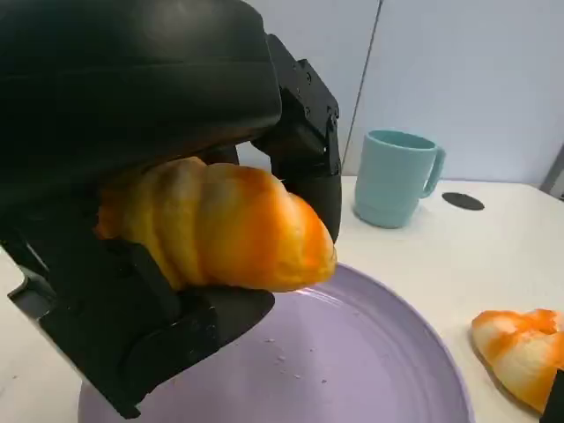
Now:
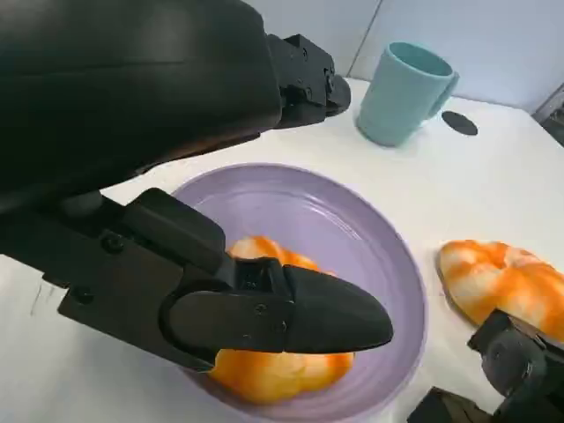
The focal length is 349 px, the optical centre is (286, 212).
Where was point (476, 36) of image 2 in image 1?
[454, 121]
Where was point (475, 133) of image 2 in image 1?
[481, 208]
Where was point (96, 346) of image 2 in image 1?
out of view
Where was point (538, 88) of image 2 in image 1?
[532, 160]
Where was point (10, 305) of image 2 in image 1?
out of view
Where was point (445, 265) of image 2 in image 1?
[481, 341]
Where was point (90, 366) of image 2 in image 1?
out of view
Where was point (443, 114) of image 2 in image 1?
[443, 195]
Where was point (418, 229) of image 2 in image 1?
[440, 307]
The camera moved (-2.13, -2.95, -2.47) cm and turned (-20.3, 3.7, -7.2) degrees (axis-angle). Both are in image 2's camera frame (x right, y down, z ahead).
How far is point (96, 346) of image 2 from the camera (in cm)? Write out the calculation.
Match in image 1: out of view, so can't triangulate
Depth ~ 20.2 cm
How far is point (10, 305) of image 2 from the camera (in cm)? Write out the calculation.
Match in image 1: out of view, so can't triangulate
Depth ~ 20.4 cm
